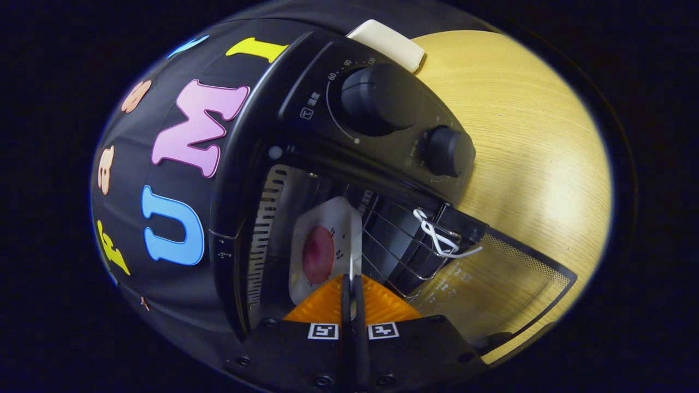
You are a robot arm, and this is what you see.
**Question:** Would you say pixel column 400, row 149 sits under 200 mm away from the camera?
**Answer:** yep

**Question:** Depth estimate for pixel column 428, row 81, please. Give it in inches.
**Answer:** around 8.4 in

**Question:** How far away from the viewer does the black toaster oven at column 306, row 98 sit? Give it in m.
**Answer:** around 0.053 m

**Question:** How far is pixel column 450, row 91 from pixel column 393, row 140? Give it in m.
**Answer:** around 0.218 m

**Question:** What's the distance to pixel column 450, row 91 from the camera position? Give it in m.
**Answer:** around 0.181 m

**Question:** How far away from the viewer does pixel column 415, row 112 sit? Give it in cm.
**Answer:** around 6.8 cm

